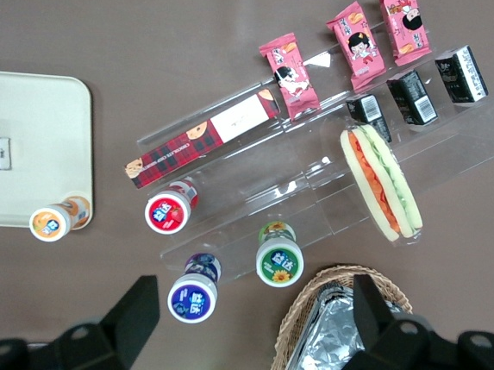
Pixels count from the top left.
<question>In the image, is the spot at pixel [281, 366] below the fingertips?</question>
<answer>yes</answer>
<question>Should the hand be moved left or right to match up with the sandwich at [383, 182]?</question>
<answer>right</answer>
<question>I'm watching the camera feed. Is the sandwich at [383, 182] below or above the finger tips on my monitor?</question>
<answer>above</answer>
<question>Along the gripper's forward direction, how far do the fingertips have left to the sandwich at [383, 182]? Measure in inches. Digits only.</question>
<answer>9</answer>
